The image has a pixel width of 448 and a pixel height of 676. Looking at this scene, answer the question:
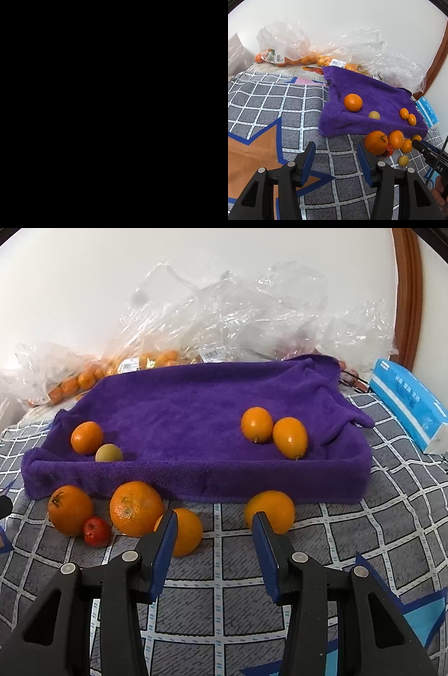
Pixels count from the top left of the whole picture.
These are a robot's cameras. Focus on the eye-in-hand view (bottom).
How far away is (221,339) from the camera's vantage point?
12.36 inches

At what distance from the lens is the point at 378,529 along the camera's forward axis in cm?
12.8

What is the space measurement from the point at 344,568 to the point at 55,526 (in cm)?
22.4

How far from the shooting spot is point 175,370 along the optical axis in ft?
0.983

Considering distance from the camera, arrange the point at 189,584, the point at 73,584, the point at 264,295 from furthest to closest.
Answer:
the point at 264,295, the point at 189,584, the point at 73,584

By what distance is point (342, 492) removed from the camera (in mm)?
148

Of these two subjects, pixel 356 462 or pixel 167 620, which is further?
pixel 356 462

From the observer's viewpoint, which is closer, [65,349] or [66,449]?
[66,449]

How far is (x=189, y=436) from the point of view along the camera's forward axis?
0.728ft

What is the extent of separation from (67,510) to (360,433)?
0.848 feet

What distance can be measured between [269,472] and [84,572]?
4.93 inches

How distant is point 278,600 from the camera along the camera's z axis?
6.1 centimetres

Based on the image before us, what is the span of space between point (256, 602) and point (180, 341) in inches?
15.85

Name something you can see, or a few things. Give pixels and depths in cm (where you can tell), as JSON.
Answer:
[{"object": "purple towel-lined tray", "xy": [197, 476], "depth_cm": 14.9}, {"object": "small red fruit", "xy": [96, 531], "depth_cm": 12.9}, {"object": "pale yellow fruit", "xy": [108, 454], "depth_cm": 17.8}, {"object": "blue tissue pack", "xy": [414, 407]}]

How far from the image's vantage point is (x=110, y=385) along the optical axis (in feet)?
0.959

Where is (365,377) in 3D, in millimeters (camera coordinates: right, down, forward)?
(276, -147, 328)

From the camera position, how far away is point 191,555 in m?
0.132

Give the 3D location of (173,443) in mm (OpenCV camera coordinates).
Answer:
(-52, -9, 216)
